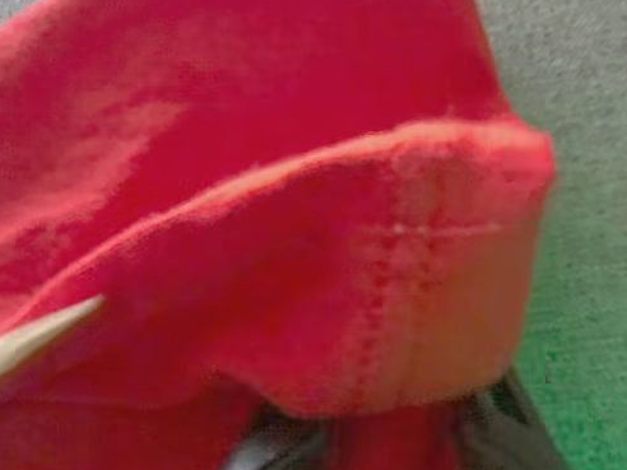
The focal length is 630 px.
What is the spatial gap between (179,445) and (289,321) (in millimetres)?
31

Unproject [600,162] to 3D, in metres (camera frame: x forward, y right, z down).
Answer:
(0.102, 0.048, -0.012)

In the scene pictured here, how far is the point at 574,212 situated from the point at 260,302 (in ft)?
0.180

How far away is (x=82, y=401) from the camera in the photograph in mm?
95

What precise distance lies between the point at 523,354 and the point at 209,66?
0.065m

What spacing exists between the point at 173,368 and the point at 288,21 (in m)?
0.053

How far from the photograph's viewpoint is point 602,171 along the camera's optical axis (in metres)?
0.101

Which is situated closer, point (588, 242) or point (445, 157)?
point (445, 157)

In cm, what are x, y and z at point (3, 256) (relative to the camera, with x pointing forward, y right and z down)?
(9.9, -4.6, 0.3)

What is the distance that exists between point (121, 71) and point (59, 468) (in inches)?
2.38

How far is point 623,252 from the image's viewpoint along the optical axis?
96mm

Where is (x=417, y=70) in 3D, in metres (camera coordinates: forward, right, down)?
(0.090, 0.015, -0.024)

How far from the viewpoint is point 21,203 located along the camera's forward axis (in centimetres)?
10.3

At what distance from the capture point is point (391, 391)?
7.3 cm

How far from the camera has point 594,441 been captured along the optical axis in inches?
3.53

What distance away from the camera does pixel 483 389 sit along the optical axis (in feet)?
0.247

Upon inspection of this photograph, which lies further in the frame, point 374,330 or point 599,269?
point 599,269

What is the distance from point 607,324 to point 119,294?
0.232ft

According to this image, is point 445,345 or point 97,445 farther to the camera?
point 97,445

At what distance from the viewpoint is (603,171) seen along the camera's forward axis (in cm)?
10.1

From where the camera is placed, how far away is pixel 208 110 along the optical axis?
0.319 ft
